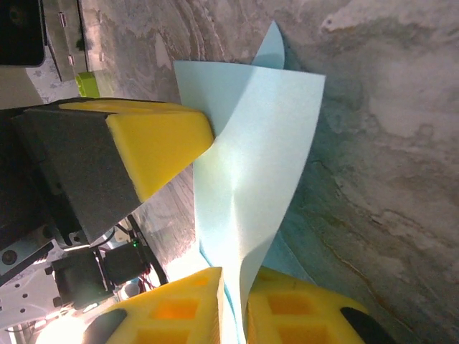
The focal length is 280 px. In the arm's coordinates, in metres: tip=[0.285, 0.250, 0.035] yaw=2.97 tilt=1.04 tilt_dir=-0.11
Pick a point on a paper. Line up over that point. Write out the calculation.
Paper: at (262, 110)
Where the gripper would land: (283, 253)
Gap right in the picture: about -0.010 m
Gap up in the picture: about 0.052 m
Picture right, in the arm's axes = (cos(yaw), sin(yaw)) = (cos(2.97), sin(2.97)) = (-0.985, 0.171)
Picture up, in the arm's axes = (-sin(yaw), cos(yaw)) = (-0.171, -0.985)
Move = gap right * picture right + gap up * picture up = -0.010 * (-0.985, 0.171) + 0.052 * (-0.171, -0.985) = (0.001, -0.053) m
Goal = tip + move = (0.285, 0.250) + (0.001, -0.053) = (0.286, 0.197) m
Length of the move = sqrt(0.001^2 + (-0.053)^2) = 0.053 m
Lined up to begin with (within 0.02 m)? 0.053 >= 0.02, so no
